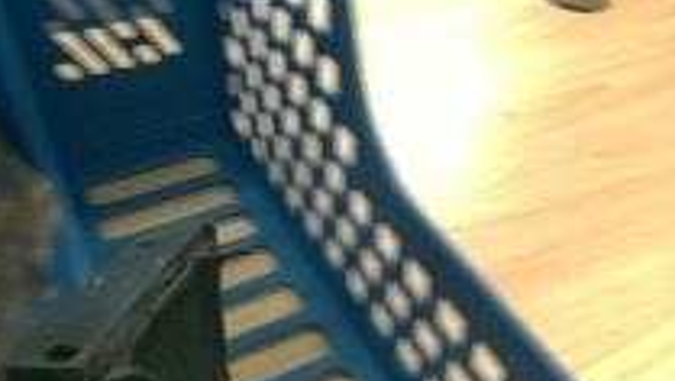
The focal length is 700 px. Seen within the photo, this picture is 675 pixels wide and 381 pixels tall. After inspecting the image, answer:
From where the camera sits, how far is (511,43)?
0.44 meters

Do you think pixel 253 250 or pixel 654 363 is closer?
pixel 654 363

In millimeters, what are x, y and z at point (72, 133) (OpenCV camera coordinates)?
(-115, -24, 322)

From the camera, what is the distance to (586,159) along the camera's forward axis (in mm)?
352

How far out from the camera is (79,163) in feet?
1.09

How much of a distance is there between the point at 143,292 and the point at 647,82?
1.312ft

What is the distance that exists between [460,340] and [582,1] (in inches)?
15.02

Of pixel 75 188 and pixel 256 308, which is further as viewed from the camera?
pixel 75 188

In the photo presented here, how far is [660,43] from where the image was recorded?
0.45 metres

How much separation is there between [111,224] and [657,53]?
34.4 centimetres

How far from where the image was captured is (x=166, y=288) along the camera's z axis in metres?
0.08

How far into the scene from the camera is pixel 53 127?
12.44 inches

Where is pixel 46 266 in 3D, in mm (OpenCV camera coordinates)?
(-113, 30, 286)

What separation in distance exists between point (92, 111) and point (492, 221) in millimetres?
184

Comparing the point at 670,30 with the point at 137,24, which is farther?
the point at 670,30

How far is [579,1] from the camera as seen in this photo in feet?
1.61

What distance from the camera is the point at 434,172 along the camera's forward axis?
344mm

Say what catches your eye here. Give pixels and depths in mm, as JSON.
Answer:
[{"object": "rack wall", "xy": [369, 201], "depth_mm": 214}]
